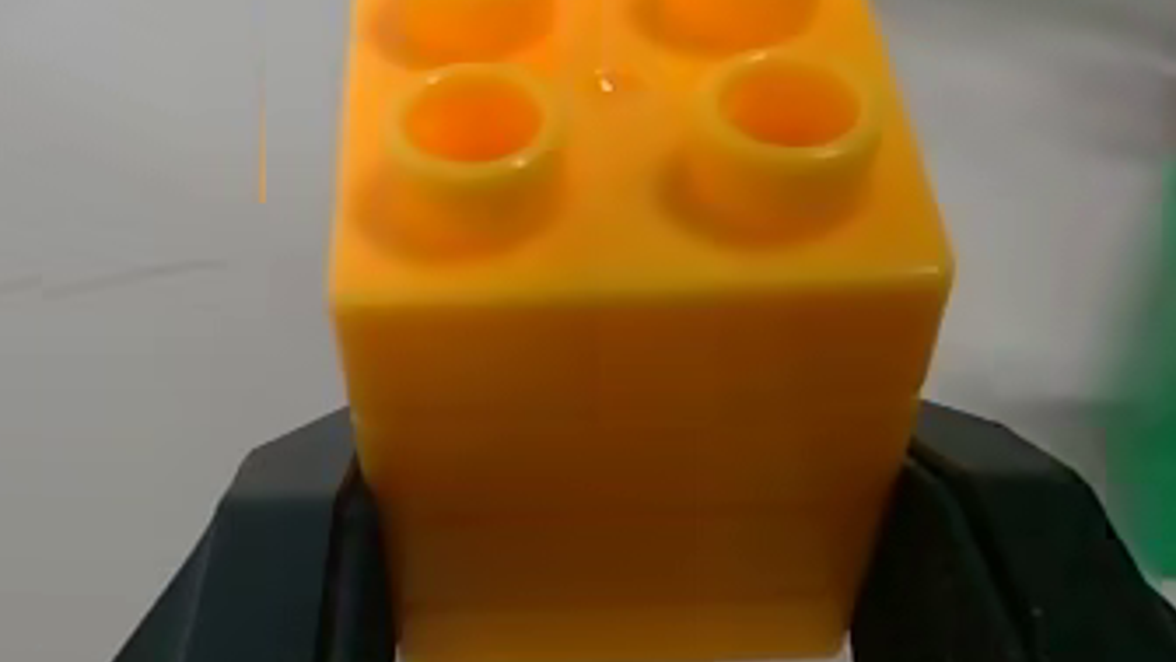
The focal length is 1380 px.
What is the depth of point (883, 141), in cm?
7.7
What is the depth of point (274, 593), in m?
0.07
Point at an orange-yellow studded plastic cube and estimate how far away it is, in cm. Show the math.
Location: (642, 264)
Edge pixels: (334, 294), (949, 264)
Span in the image = sqrt((949 - 334)**2 + (294 - 264)**2) = 616 px
True span ~ 3.2 cm
Depth = focal length * true span / span in the image = 1380 * 3.2 / 616 = 7.2 cm
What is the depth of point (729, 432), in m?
0.08
